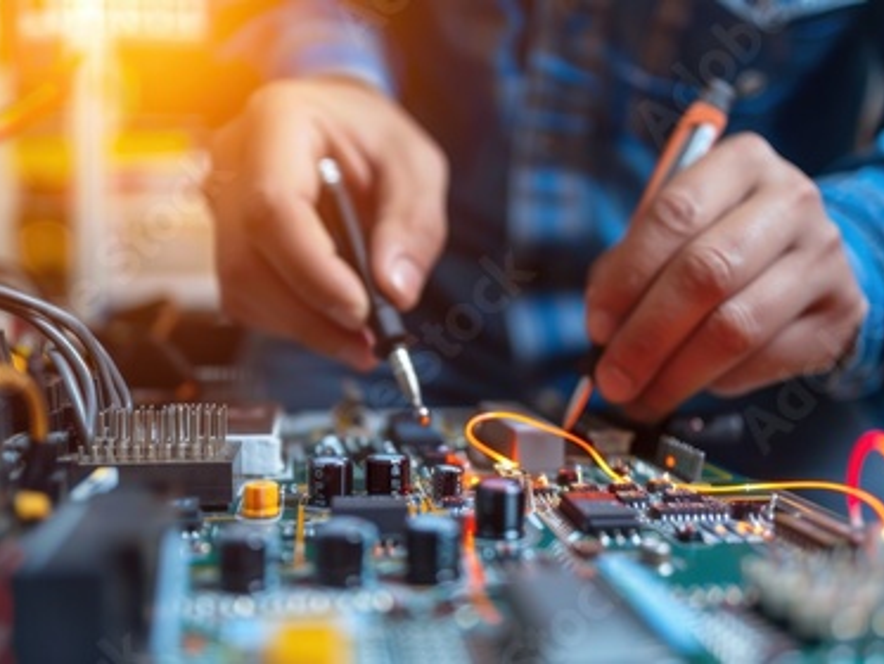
Is the orange handled tool at pixel <667, 167> at a shallower depth than the yellow wire at pixel <693, 487>?
=> nope
Figure out whether the black probe tool at pixel <378, 299> or the spot at pixel <524, 164> is nearer the camera.
=> It looks like the black probe tool at pixel <378, 299> is nearer.
distance from camera to the spot at pixel <792, 221>?
=> About 47.7 centimeters from the camera.
How far is the spot at pixel <475, 129> from me, looking through this camera?
=> That's 67.1 centimeters.
how far apart the black probe tool at pixel <378, 299> and the yellow wire at pixel <693, 487>
=> Straight line: 15.6 centimeters.
The spot at pixel <669, 245> and the orange handled tool at pixel <667, 167>: distance?
=> I get 4.8 centimeters.
Find the depth of the spot at pixel <669, 245>.
=> Its depth is about 46.8 centimeters.
